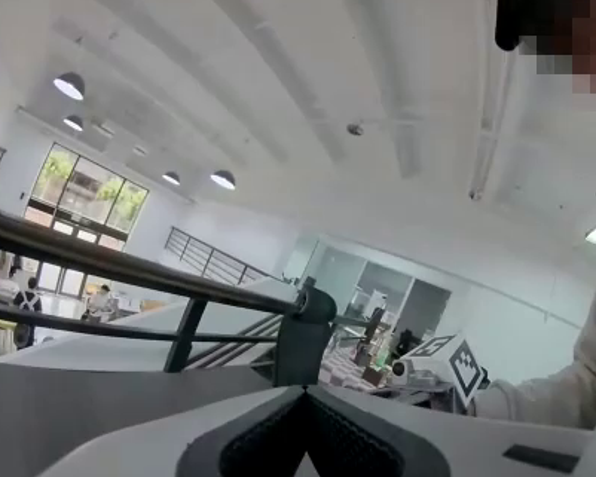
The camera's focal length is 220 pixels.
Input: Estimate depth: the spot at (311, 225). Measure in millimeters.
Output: Around 4330 mm.
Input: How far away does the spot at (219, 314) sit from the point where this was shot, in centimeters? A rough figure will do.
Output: It's about 241 cm away.
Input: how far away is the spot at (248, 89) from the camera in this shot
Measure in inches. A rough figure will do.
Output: 139 in, roughly.
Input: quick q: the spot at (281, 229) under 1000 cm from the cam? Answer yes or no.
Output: yes
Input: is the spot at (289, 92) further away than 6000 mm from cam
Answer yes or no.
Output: no
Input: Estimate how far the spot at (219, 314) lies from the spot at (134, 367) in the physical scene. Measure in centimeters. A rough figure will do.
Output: About 106 cm.
